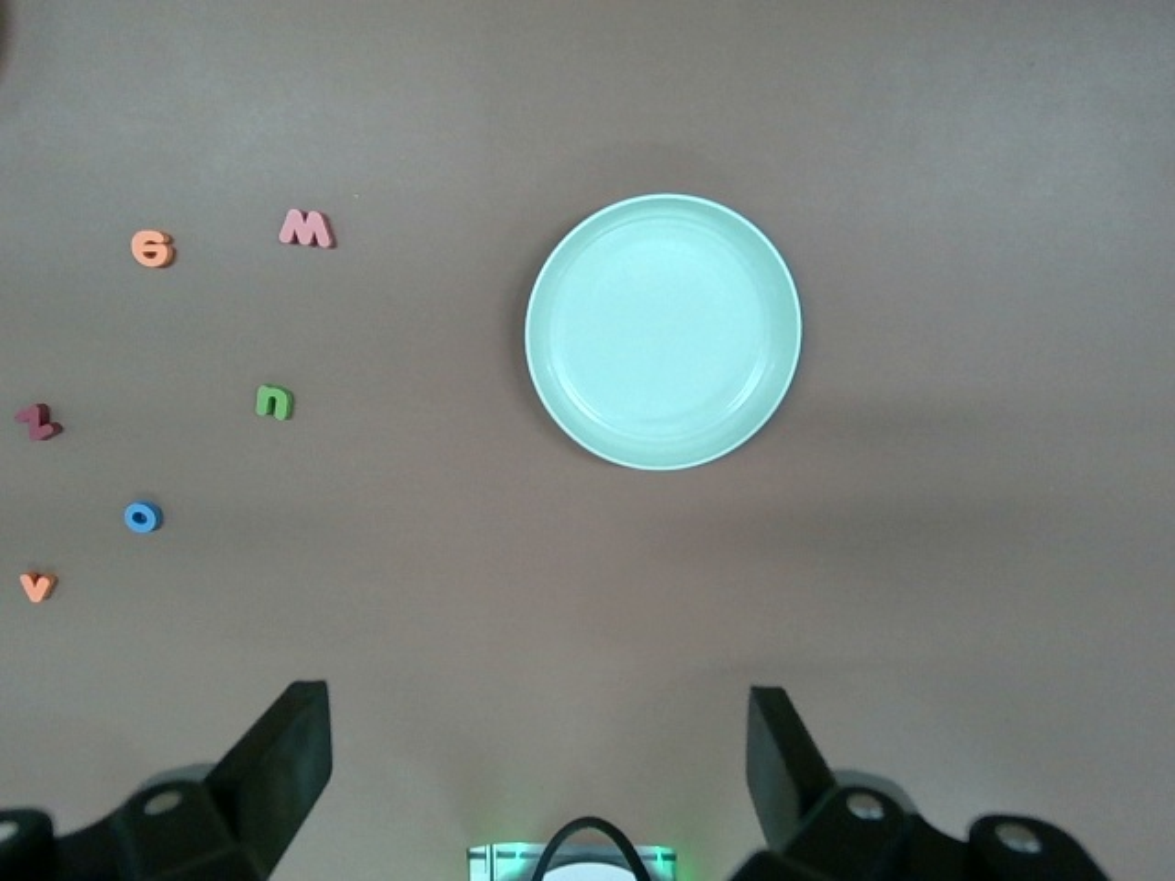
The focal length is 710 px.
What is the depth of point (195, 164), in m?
0.499
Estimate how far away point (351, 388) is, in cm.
54.3
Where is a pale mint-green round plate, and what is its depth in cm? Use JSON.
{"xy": [663, 316], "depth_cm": 52.6}
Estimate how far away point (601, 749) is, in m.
0.627
